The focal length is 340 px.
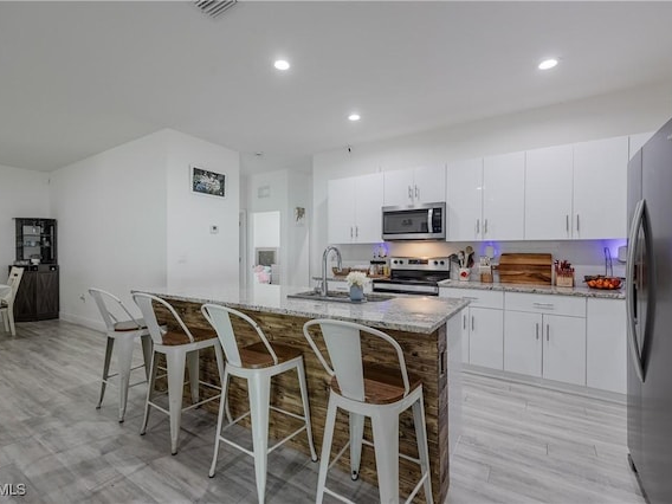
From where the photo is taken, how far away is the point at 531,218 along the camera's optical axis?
3550 mm

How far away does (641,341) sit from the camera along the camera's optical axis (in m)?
1.75

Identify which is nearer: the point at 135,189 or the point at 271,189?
the point at 135,189

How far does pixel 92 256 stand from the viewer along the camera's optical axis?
531cm

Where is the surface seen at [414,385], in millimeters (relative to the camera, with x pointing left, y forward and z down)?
(-357, 1582, 609)

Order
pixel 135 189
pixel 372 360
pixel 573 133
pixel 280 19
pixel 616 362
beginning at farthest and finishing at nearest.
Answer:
pixel 135 189 → pixel 573 133 → pixel 616 362 → pixel 280 19 → pixel 372 360

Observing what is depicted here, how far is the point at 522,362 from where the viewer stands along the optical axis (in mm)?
3293

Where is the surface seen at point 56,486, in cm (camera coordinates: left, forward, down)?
(151, 179, 127)

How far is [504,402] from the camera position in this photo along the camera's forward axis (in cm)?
291

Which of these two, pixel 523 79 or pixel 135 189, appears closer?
pixel 523 79

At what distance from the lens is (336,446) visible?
2017mm

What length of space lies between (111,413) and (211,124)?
10.4 ft

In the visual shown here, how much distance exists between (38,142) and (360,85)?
4.72m

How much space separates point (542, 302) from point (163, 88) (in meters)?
4.03

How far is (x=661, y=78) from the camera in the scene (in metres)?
3.14

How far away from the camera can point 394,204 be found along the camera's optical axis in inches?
170

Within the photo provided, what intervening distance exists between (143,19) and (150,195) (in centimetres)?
259

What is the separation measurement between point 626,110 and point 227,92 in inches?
150

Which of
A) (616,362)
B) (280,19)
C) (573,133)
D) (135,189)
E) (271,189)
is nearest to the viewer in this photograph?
(280,19)

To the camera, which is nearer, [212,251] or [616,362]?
[616,362]

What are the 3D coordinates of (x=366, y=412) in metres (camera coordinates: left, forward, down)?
(-0.12, 1.40, 0.65)

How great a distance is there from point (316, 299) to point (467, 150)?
2941 millimetres

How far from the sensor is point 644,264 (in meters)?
1.73
